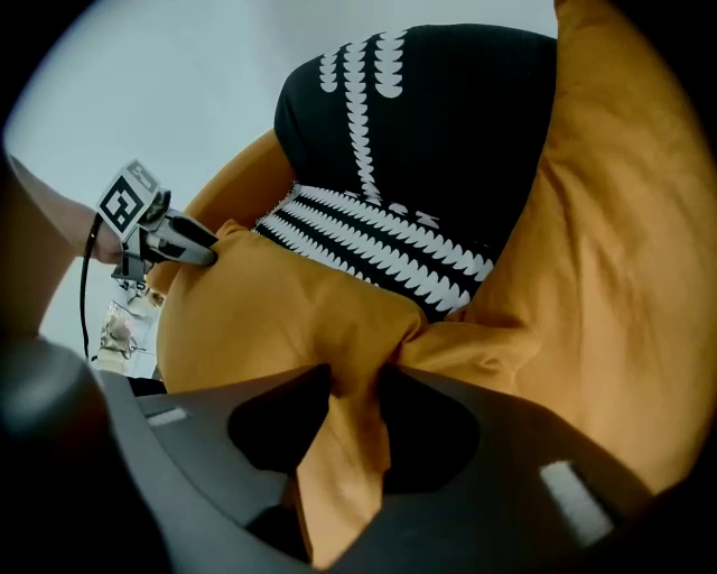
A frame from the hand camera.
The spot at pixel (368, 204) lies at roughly 34 cm from the camera.
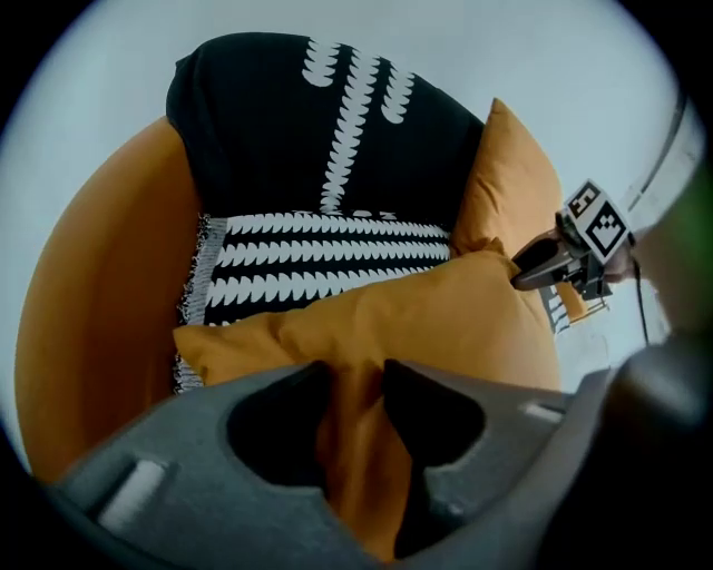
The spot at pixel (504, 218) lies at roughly 30 cm from the camera.
